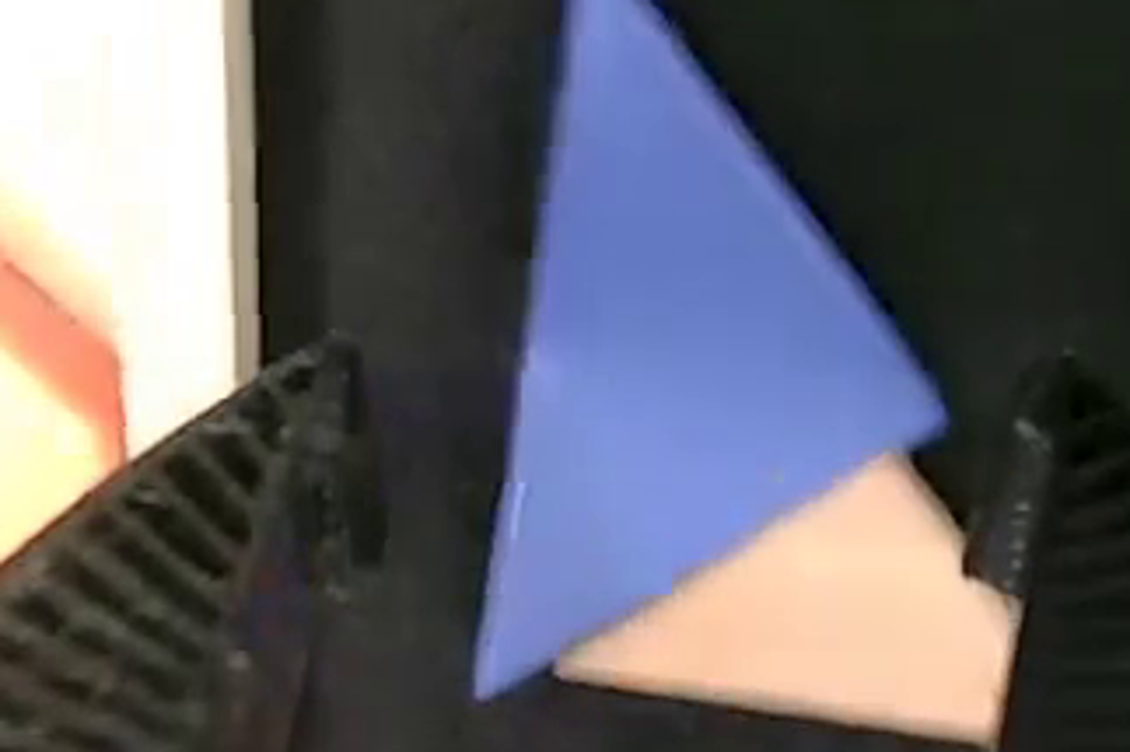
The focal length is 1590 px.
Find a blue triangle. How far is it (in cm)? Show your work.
Pixel: (708, 369)
Edge pixels: (534, 314), (919, 368)
Size in the image = √((919 − 534)² + (368 − 314)²) = 389 px
Actual size ≈ 3.0 cm
Depth = focal length × actual size ÷ size in the image = 1590 × 3.0 ÷ 389 = 12.3 cm
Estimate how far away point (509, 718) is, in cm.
14.8
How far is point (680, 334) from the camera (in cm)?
12.4
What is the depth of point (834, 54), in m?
0.123
